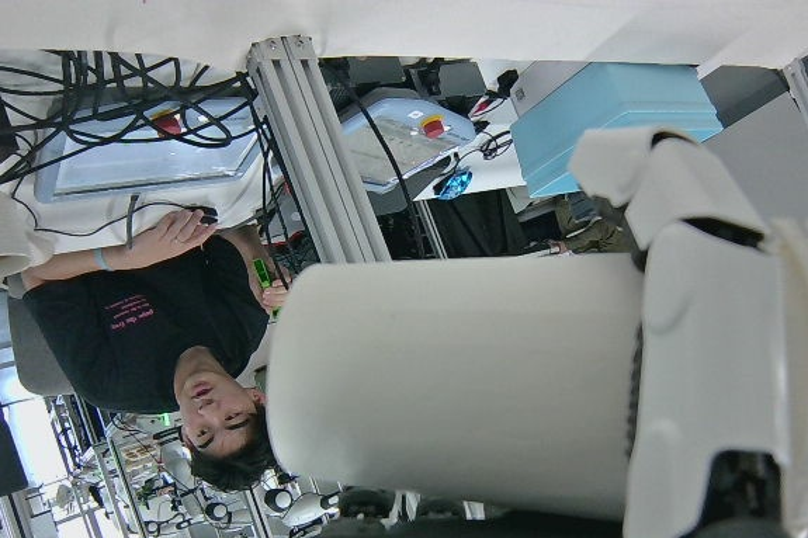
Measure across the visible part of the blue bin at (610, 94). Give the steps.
True size ~ 33.1 cm
Opposite edges: (518, 152), (698, 81)
Size in pixels = sqrt((698 - 518)**2 + (152 - 81)**2) = 193 px
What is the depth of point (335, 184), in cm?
63.0
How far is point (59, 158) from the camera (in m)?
0.757
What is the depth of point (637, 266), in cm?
10.8
